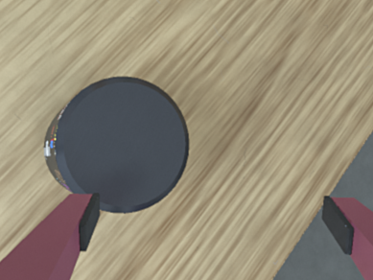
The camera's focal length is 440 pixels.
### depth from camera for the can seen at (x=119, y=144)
Roughly 235 mm from the viewpoint.

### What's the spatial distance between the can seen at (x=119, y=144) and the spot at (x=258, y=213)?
Roughly 191 mm in a straight line.

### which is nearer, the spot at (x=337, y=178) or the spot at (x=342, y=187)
The spot at (x=337, y=178), by the look of it.

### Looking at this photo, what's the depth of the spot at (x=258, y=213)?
388 mm, roughly.

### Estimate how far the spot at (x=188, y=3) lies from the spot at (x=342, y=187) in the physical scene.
About 1251 mm, straight-line.

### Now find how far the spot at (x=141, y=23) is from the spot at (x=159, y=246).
It's about 179 mm.

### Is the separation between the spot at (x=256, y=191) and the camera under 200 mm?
No.

